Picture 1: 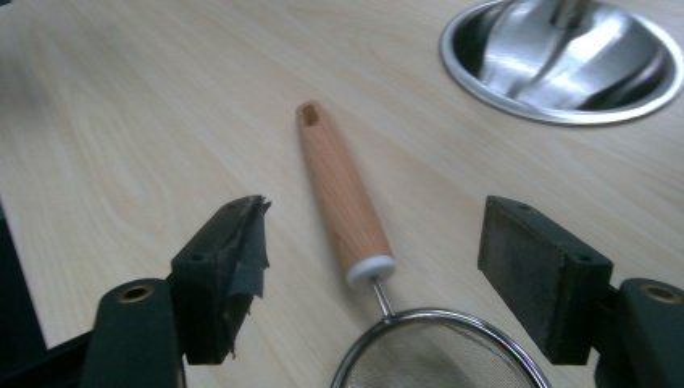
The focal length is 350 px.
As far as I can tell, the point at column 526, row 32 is 24 cm from the camera.
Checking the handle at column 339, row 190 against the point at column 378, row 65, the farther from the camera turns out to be the point at column 378, row 65.
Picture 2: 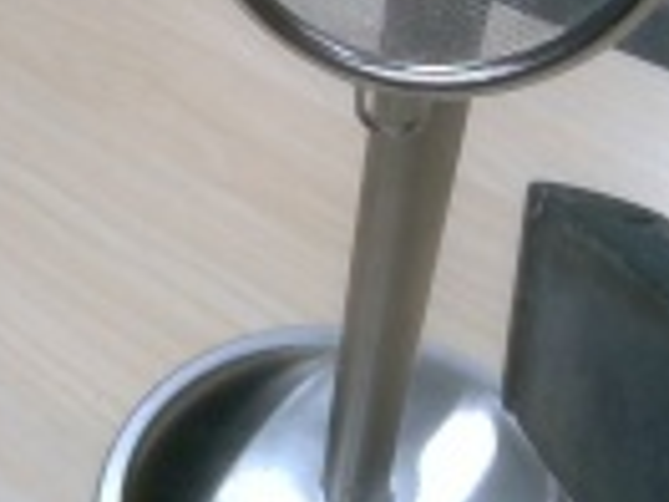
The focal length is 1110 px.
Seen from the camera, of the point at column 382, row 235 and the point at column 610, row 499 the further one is the point at column 382, row 235.
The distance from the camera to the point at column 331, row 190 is 44 cm.
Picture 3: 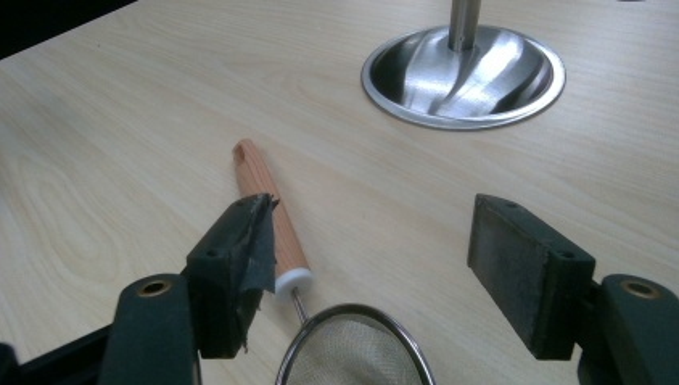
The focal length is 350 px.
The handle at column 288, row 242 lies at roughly 16 cm from the camera.
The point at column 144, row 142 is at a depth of 26 cm.
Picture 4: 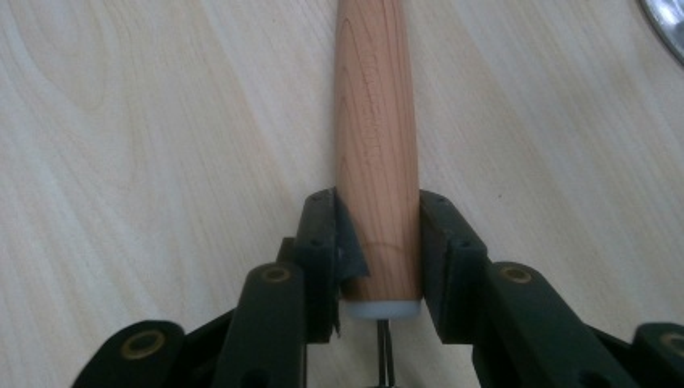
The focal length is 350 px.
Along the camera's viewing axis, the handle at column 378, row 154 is 8 cm out.
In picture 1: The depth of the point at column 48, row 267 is 17 cm.
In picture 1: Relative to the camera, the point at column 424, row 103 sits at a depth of 22 cm.
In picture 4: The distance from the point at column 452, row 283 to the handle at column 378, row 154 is 3 cm.
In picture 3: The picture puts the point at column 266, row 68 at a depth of 31 cm.
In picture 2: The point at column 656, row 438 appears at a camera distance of 9 cm.
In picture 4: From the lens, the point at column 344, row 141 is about 9 cm away.
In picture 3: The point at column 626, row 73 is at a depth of 24 cm.
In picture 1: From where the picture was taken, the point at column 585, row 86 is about 21 cm away.
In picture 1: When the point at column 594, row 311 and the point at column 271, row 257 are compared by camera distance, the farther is the point at column 271, row 257.
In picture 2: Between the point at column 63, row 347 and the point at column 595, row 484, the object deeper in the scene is the point at column 63, row 347.
